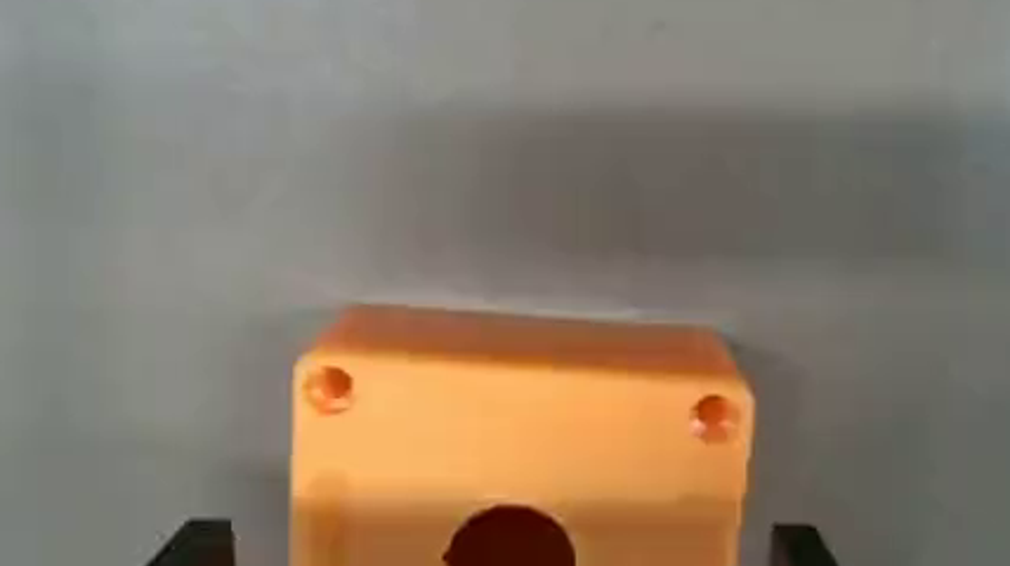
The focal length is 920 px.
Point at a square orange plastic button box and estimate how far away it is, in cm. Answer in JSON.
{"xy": [517, 486], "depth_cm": 15.4}
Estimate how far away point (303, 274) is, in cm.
18.0
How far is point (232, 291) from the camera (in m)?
0.180
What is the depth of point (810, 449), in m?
0.186
